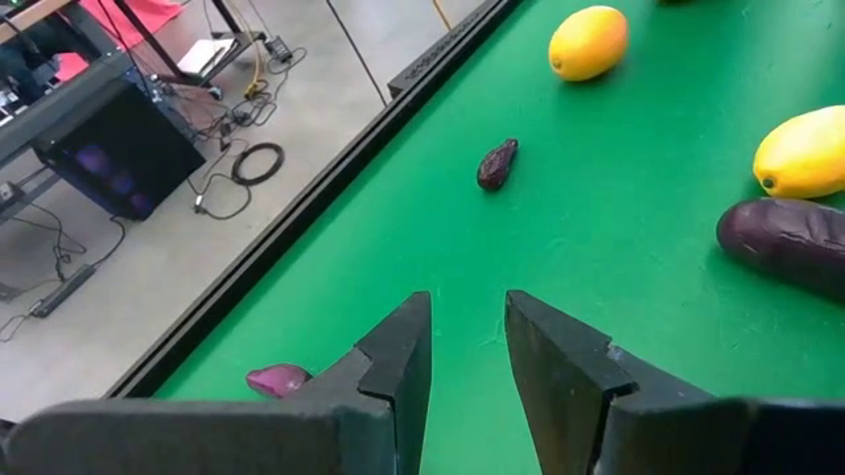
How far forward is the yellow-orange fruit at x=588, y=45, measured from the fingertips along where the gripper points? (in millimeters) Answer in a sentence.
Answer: The approach depth from the fingertips to the yellow-orange fruit at x=588, y=45 is about 311 millimeters.
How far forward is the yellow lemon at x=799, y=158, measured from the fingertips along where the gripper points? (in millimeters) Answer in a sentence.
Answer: The approach depth from the fingertips to the yellow lemon at x=799, y=158 is about 154 millimeters.
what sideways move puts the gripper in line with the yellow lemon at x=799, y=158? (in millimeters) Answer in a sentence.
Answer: Measured left/right from the fingertips, the yellow lemon at x=799, y=158 sits 207 millimeters to the right.
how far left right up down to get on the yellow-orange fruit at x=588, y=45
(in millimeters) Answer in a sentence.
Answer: Relative to where the gripper currently aims, the yellow-orange fruit at x=588, y=45 lies 130 millimeters to the right and 90 millimeters up.
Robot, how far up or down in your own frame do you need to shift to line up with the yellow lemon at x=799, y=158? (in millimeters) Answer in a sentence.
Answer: Measured in the wrist cam image, the yellow lemon at x=799, y=158's vertical distance from the end effector's aim line is 16 millimeters up.
